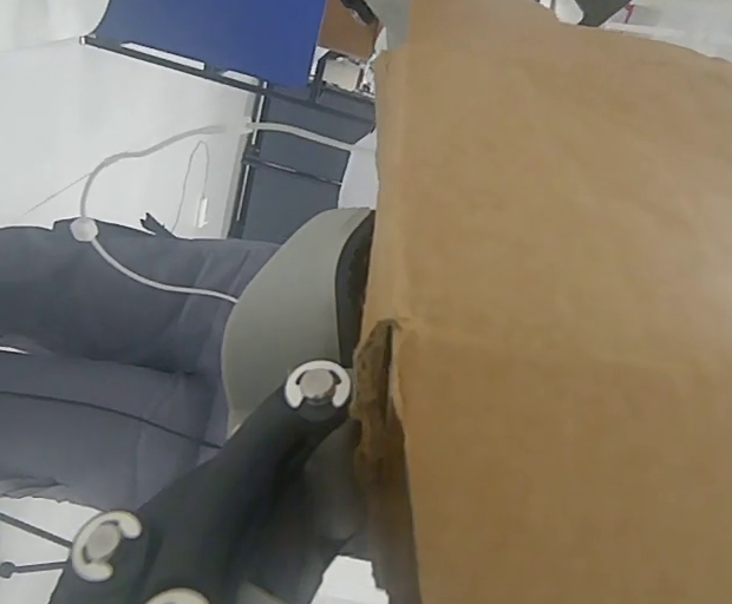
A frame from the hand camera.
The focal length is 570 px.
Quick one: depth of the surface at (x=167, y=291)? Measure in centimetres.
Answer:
84.0
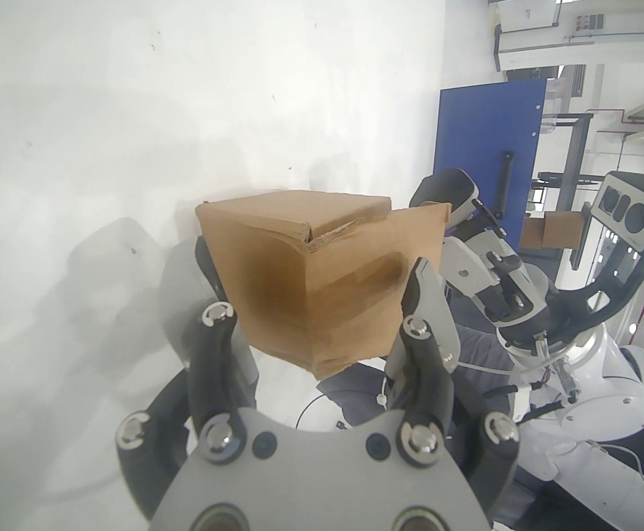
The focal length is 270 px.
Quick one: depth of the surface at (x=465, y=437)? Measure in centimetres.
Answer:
7.2
